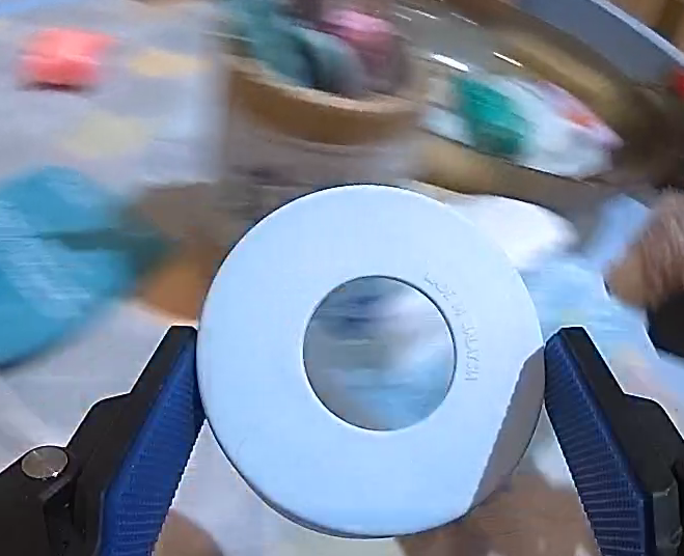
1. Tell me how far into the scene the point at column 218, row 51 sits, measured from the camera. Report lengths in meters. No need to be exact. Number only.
0.23
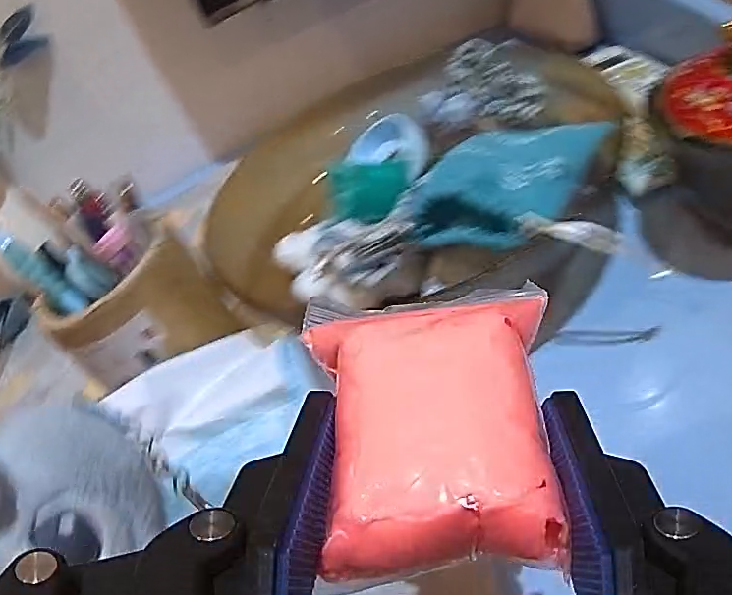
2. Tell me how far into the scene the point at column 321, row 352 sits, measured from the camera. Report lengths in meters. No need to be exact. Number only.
0.13
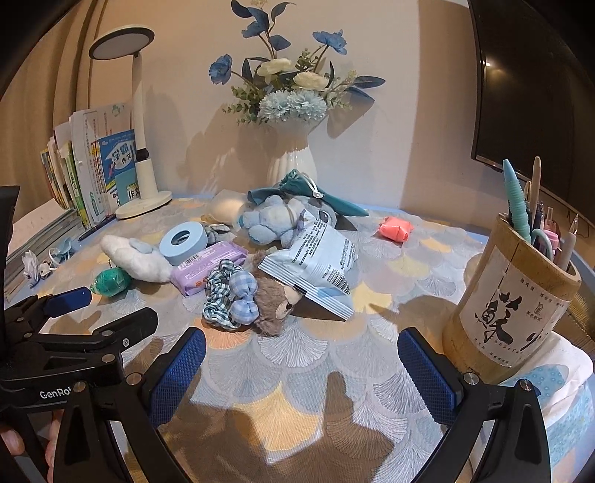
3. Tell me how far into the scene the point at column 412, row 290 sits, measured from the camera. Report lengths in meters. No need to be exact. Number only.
0.23
